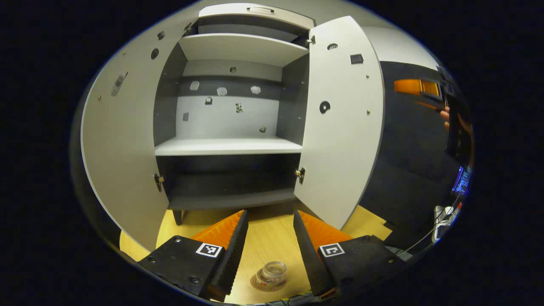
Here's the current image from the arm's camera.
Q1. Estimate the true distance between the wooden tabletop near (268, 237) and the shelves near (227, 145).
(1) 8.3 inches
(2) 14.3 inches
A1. 2

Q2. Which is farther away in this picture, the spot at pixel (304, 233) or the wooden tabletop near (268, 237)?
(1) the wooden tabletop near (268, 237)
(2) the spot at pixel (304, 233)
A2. 1

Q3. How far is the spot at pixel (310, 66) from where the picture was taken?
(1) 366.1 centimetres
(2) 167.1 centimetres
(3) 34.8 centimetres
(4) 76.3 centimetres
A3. 3

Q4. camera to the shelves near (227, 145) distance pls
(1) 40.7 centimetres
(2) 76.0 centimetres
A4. 1

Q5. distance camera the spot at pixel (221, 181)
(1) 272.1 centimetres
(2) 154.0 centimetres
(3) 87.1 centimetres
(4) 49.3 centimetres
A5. 4

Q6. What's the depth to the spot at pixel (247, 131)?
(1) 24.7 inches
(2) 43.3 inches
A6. 1

